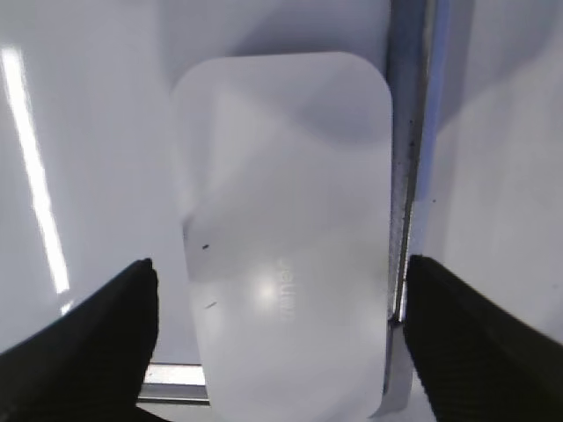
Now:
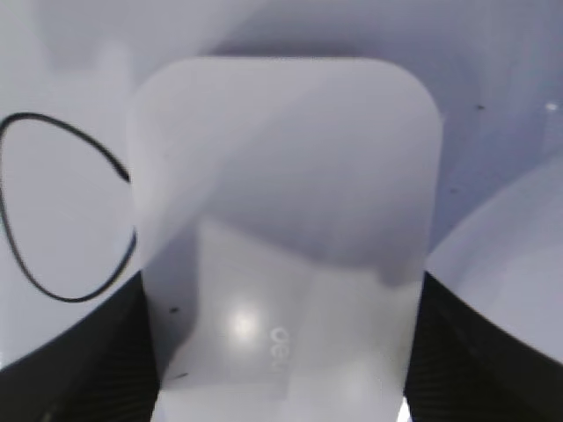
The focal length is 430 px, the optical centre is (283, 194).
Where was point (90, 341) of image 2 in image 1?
on the gripper
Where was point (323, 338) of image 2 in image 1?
out of view
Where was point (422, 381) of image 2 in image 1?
on the gripper
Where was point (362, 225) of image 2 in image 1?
out of view
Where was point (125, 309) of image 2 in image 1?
on the gripper
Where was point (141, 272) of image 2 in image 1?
on the gripper
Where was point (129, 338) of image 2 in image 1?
on the gripper
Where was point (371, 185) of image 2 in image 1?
out of view
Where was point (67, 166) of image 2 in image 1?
out of view
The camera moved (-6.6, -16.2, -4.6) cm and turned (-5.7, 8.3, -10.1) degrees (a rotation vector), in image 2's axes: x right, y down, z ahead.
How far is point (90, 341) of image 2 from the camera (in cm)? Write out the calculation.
Same point in image 1: it moves with the camera, so can't triangulate
Estimated depth ≈ 7.8 cm
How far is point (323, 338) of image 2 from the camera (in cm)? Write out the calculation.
Same point in image 1: out of view, so can't triangulate
Estimated depth ≈ 10.9 cm
